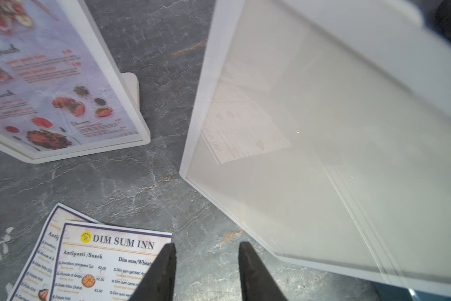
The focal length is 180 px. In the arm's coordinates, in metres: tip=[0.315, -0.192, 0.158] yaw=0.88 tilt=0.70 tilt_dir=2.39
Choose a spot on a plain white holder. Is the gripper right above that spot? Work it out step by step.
Plain white holder: pixel (302, 135)
Spot straight below the gripper: (198, 220)
Error right in the image ≈ 0.043 m
Error up in the image ≈ 0.053 m
Image right, in the arm's axes = (cos(yaw), sin(yaw)) = (cos(0.88), sin(0.88)) = (0.637, 0.771)
Image up, in the arm's axes = (-sin(yaw), cos(yaw)) = (-0.771, 0.637)
Move = error right × image right + error up × image up = 0.043 × (0.637, 0.771) + 0.053 × (-0.771, 0.637) = (-0.013, 0.067) m
New position = tip + move = (0.315, -0.192) + (-0.013, 0.067) = (0.302, -0.125) m
Distance to move = √((-0.013)² + 0.067²) = 0.068 m
Lined up (within 0.02 m)? 0.068 ≥ 0.02, so no
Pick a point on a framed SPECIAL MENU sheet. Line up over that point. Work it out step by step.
Framed SPECIAL MENU sheet: pixel (33, 81)
Spot straight below the gripper: (198, 220)
Error right in the image ≈ -0.139 m
Error up in the image ≈ 0.116 m
Image right, in the arm's axes = (cos(yaw), sin(yaw)) = (cos(0.88), sin(0.88)) = (0.637, 0.771)
Image up, in the arm's axes = (-sin(yaw), cos(yaw)) = (-0.771, 0.637)
Move = error right × image right + error up × image up = -0.139 × (0.637, 0.771) + 0.116 × (-0.771, 0.637) = (-0.178, -0.033) m
New position = tip + move = (0.315, -0.192) + (-0.178, -0.033) = (0.137, -0.225) m
Distance to move = √((-0.178)² + (-0.033)²) = 0.181 m
Already lined up (within 0.02 m)? 0.181 ≥ 0.02, so no
